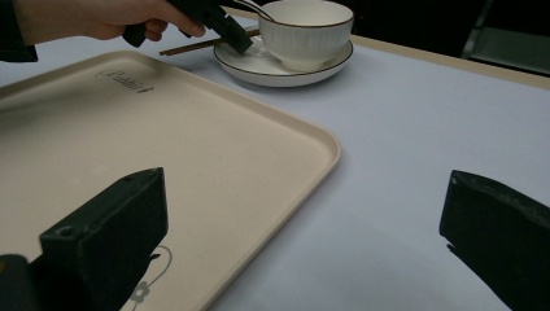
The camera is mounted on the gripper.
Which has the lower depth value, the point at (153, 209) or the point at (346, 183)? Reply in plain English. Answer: Of the point at (153, 209) and the point at (346, 183), the camera is closer to the point at (153, 209).
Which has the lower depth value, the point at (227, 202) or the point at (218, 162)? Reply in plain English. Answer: Of the point at (227, 202) and the point at (218, 162), the camera is closer to the point at (227, 202).
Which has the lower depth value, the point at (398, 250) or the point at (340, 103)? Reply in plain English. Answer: Of the point at (398, 250) and the point at (340, 103), the camera is closer to the point at (398, 250).
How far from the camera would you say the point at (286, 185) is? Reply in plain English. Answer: In camera coordinates, the point at (286, 185) has a depth of 22.3 centimeters.
